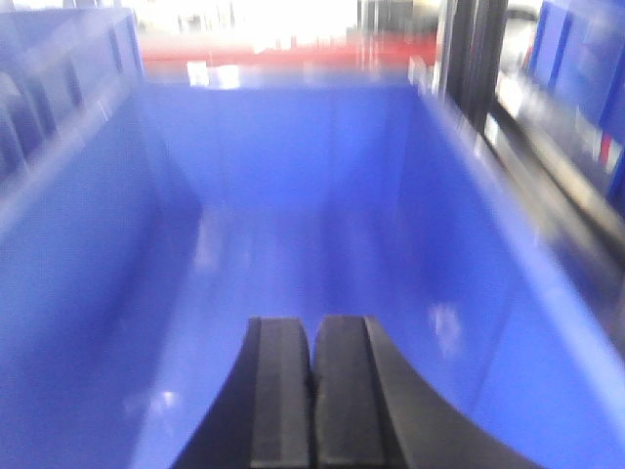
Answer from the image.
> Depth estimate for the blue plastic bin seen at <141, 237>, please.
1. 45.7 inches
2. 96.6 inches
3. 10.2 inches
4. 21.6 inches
4
